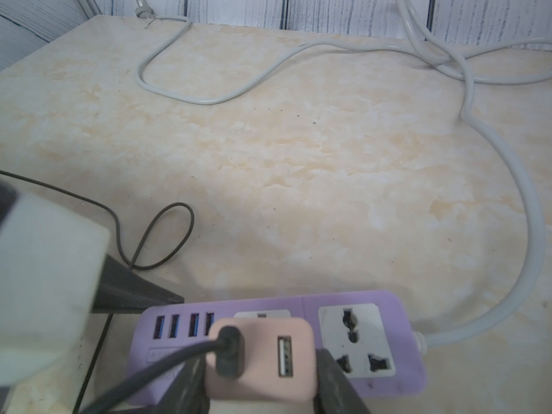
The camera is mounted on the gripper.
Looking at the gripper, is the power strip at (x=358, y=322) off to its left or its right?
right
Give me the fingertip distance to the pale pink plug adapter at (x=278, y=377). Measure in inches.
0.9 inches
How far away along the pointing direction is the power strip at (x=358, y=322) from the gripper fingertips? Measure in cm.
2.2 centimetres
